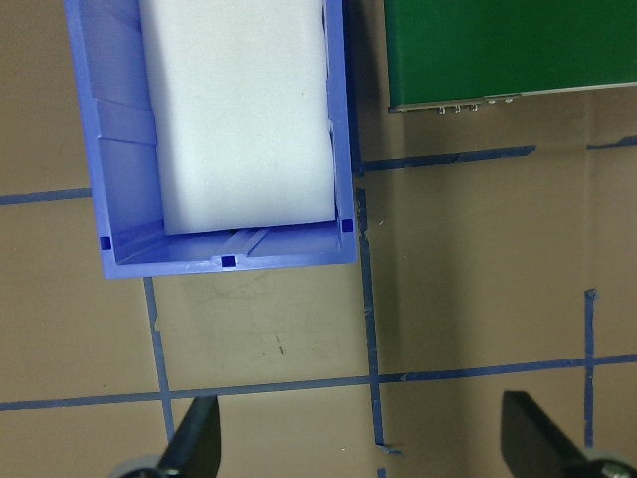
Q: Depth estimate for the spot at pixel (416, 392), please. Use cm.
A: Somewhere near 50.5 cm.
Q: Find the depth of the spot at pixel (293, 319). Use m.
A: 0.497 m from the camera.
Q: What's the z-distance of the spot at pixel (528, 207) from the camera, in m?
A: Roughly 0.468 m.
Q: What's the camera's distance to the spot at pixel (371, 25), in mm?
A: Maybe 446 mm.
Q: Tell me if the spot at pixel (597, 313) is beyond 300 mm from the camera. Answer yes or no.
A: Yes.
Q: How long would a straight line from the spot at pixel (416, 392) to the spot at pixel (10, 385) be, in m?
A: Estimated: 0.460 m.
